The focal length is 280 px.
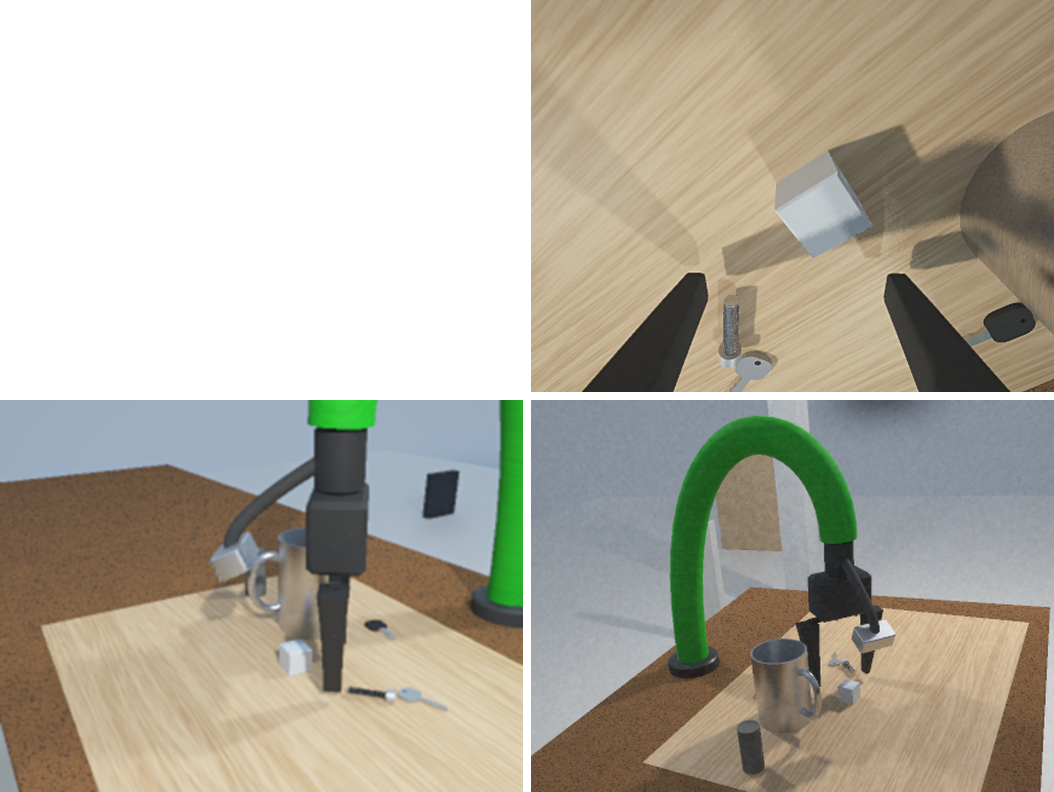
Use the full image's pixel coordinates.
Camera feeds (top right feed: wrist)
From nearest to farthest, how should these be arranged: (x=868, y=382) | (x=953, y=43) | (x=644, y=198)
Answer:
1. (x=953, y=43)
2. (x=644, y=198)
3. (x=868, y=382)

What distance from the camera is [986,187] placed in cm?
11.3

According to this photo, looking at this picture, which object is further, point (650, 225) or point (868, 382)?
point (868, 382)

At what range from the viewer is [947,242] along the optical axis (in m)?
0.136

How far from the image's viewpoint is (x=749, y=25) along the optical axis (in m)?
0.096

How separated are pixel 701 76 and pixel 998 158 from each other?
0.117 metres

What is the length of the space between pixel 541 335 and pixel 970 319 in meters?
0.237

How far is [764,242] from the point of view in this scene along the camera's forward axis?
13.3cm

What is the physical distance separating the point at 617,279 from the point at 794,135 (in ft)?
0.370

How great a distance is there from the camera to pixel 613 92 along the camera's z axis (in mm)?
104

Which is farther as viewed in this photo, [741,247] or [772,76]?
[741,247]

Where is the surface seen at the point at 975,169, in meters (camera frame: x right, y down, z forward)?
(0.077, -0.011, 0.120)

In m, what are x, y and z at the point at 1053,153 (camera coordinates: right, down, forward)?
(0.087, -0.014, 0.095)

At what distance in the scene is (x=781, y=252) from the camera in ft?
0.447

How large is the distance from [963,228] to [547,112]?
6.95 inches

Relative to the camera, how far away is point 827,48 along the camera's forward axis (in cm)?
9.9

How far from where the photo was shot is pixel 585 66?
3.92 inches

